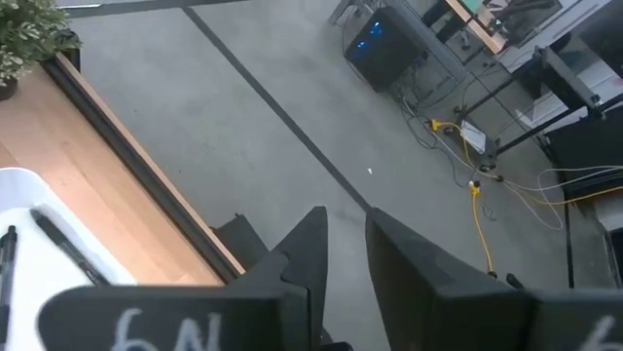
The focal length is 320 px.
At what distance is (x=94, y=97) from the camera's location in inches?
19.01

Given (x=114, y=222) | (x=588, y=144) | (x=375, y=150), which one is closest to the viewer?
(x=114, y=222)

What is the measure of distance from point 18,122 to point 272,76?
5.921ft

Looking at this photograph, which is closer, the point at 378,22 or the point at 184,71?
the point at 184,71

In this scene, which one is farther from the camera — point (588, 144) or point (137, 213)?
point (588, 144)

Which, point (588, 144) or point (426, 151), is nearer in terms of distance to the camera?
point (426, 151)

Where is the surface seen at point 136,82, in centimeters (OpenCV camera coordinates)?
(-86.6, -45.5, 157.3)

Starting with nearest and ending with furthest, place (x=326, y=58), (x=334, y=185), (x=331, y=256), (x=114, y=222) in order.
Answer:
(x=114, y=222)
(x=331, y=256)
(x=334, y=185)
(x=326, y=58)

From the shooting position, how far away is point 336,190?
1.912m

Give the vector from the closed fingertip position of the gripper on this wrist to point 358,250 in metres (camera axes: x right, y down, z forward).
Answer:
(0.267, 0.414, 1.673)

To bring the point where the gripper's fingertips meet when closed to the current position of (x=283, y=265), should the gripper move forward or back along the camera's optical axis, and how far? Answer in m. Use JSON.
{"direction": "back", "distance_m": 0.044}

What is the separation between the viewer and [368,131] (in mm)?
2386

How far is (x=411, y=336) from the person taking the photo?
0.228 feet

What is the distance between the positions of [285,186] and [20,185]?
4.598ft

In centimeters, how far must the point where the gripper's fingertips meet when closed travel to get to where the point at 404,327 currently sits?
4.2

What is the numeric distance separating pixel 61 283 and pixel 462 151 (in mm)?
3183

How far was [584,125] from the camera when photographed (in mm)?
3612

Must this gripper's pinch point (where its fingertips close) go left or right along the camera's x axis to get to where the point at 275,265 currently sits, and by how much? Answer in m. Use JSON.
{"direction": "left", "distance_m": 0.017}

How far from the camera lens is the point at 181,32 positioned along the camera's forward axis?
1898 mm

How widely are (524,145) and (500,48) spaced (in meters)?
2.215

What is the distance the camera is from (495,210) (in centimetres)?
283.3

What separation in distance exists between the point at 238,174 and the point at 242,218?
2.415 ft

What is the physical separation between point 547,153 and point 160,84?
448.9 cm

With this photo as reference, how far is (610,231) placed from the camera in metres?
4.145

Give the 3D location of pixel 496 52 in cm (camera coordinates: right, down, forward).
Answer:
(133.5, -86.1, 222.8)

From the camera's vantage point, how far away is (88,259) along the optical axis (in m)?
0.383

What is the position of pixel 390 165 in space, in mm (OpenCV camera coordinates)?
(598, -59, 2325)
